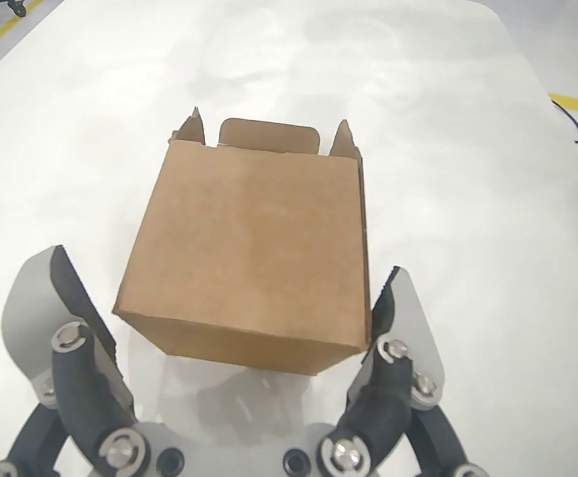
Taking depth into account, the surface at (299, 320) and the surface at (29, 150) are 27.4 cm apart.
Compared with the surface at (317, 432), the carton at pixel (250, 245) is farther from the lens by 4.2 cm.
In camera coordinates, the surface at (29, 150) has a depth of 21.8 cm.
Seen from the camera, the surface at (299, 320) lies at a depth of 9.4 cm.
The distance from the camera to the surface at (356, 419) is 6.9 cm.
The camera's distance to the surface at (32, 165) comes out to 21.0 cm.
